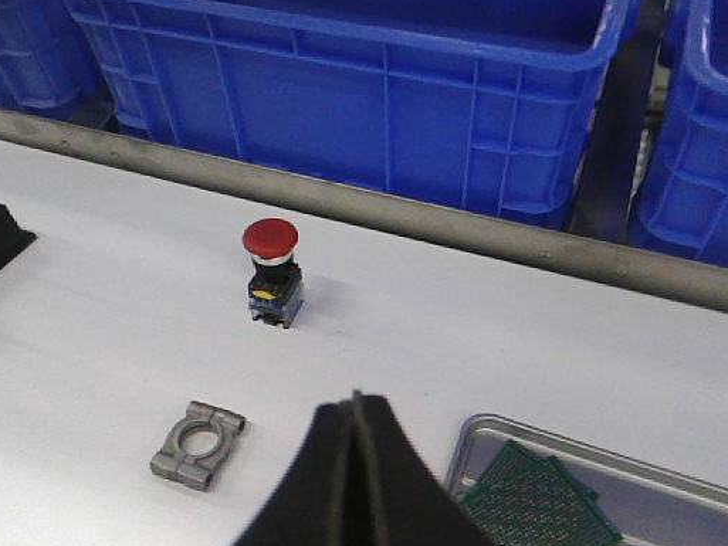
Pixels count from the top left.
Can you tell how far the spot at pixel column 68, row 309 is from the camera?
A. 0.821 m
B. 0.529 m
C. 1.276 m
B
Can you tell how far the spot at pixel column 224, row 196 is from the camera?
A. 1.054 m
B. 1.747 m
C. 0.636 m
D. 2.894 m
C
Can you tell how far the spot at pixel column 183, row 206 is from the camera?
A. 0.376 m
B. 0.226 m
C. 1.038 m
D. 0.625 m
D
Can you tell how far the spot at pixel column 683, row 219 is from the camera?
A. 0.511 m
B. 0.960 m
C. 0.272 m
A
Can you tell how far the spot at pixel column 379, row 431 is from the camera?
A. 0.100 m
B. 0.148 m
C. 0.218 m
A
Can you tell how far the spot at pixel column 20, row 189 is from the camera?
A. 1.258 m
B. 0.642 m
B
